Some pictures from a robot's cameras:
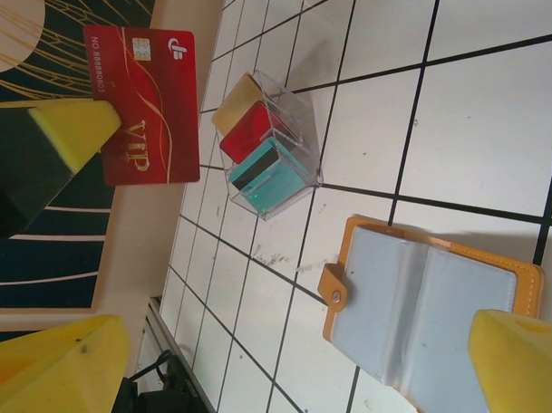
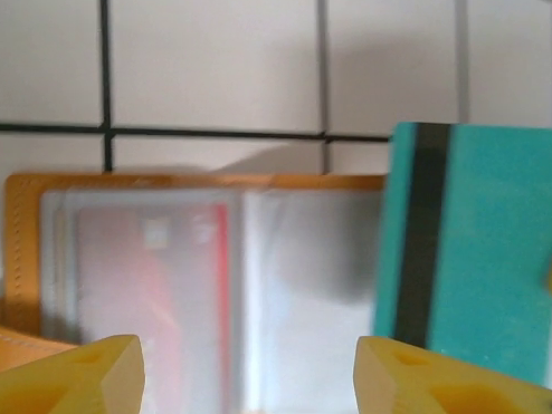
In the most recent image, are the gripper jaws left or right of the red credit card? right
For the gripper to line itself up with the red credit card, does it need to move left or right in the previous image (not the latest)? left
